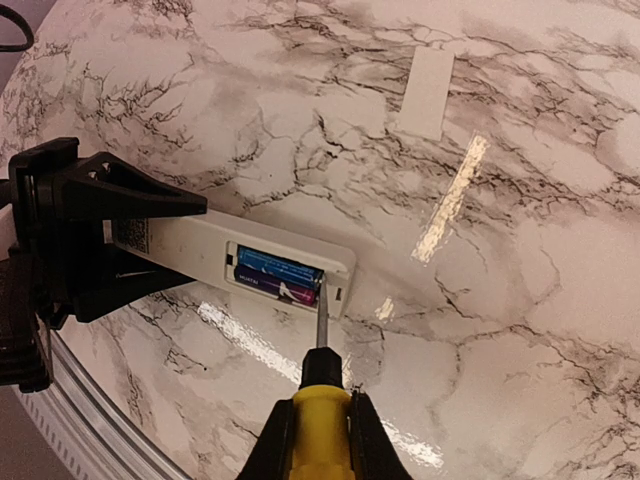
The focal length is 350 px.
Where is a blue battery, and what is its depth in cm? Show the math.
Position in the image: (287, 270)
Edges: (237, 255), (319, 281)
Apparent size = √((319 − 237)² + (281 − 255)²) = 86 px
Actual size ≈ 4.2 cm
Depth = focal length × actual size ÷ apparent size = 350 × 4.2 ÷ 86 = 17.1 cm
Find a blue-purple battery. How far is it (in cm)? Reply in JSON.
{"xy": [245, 275], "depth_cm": 16.9}
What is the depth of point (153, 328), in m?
0.210
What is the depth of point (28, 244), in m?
0.134
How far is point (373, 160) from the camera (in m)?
0.183
